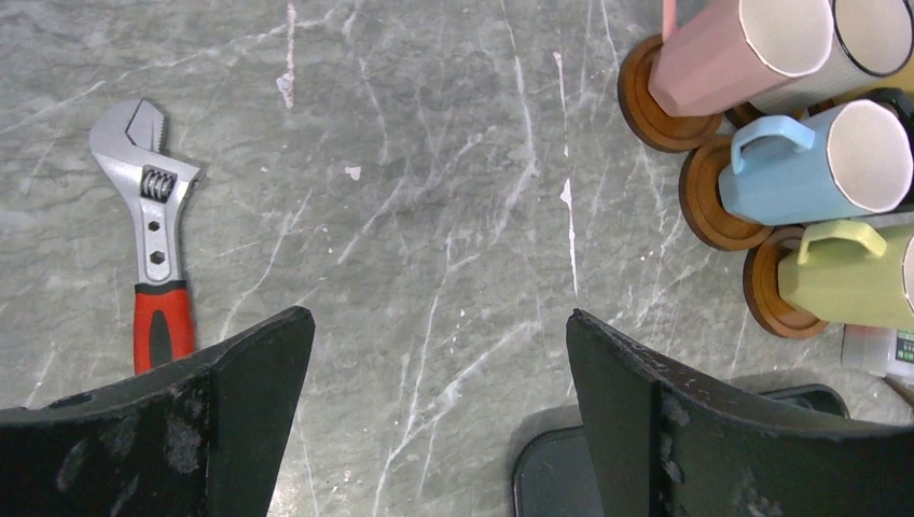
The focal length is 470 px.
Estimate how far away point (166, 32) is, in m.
0.323
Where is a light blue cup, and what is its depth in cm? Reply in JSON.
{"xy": [824, 167], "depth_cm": 32.3}
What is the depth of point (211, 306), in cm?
31.9
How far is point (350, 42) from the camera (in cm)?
35.8
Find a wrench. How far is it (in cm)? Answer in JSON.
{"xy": [153, 180], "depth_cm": 30.2}
